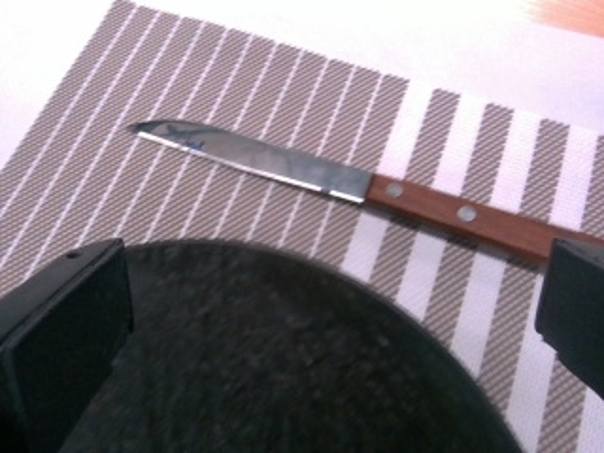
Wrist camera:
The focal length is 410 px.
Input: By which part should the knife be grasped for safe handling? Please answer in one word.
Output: Handle
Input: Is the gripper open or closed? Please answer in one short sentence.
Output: The gripper is open.
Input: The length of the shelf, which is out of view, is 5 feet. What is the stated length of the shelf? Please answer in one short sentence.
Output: The shelf is 5 feet long.
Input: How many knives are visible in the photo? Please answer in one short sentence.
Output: There is one knife visible.
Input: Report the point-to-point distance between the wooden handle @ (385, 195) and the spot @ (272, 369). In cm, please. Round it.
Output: approximately 7 cm
